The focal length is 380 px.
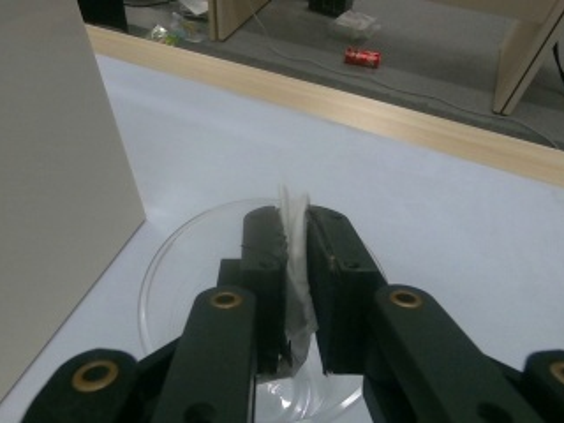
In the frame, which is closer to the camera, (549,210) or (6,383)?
(6,383)

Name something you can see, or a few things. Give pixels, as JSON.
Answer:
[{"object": "thin whitish packet", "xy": [293, 205]}, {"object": "clear round dish", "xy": [168, 265]}]

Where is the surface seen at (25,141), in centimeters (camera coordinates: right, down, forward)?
(-9.4, -2.6, 13.4)

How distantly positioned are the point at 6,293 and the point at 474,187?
0.922 ft

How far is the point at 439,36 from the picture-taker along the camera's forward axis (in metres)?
1.79

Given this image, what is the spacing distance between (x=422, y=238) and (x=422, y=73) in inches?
60.38

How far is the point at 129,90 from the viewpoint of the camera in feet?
1.05

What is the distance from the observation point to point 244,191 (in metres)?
0.26

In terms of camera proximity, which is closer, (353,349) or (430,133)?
(353,349)

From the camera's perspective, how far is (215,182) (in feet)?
0.85

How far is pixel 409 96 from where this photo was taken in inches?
58.18

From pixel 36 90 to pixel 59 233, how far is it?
0.06 m

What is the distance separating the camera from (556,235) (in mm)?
253

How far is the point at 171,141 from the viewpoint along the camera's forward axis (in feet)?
0.93

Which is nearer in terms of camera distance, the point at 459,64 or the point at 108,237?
the point at 108,237

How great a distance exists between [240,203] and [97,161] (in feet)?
0.32

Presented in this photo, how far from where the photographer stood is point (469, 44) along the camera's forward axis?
1.76m

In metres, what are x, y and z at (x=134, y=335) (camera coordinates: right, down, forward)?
(-0.075, 0.063, 0.190)
